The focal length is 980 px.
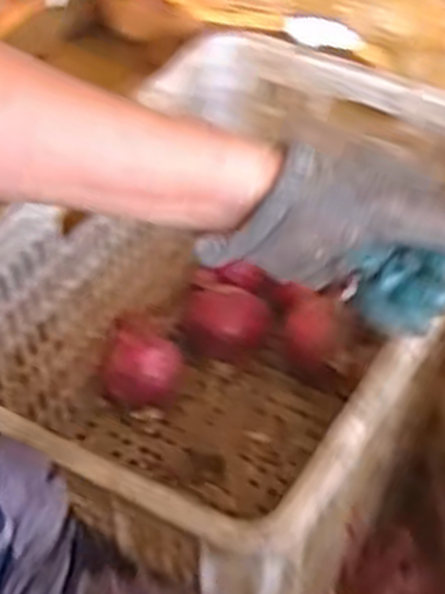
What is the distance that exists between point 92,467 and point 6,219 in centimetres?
27.5

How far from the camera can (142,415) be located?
1.00 m

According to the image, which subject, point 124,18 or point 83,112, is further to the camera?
point 124,18

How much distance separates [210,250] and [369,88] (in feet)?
1.64

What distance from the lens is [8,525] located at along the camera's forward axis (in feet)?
1.39

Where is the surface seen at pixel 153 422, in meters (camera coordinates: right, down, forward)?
(-0.072, 0.132, 1.015)

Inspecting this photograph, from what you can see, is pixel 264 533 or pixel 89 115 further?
pixel 264 533

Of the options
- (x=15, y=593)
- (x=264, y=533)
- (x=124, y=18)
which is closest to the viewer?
(x=15, y=593)

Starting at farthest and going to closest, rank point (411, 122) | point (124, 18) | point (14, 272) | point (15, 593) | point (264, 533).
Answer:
point (124, 18)
point (411, 122)
point (14, 272)
point (264, 533)
point (15, 593)

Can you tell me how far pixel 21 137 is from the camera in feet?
1.61

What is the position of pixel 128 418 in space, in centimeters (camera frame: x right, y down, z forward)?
(-9.9, 12.8, 102.4)

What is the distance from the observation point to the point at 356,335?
1044 mm

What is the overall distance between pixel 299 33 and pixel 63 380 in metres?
0.44

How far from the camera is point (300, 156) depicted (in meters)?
0.52

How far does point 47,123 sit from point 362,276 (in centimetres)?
21.9

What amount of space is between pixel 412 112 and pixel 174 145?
0.49m

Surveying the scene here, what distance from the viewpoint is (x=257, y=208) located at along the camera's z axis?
0.52 metres

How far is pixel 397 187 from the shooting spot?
1.779 feet

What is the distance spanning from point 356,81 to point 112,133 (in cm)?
51.9

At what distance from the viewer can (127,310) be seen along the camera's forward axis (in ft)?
3.34

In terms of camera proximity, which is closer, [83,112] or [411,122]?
[83,112]

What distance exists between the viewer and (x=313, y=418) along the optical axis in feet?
3.40

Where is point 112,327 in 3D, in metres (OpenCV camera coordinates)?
(-0.114, 0.031, 1.011)
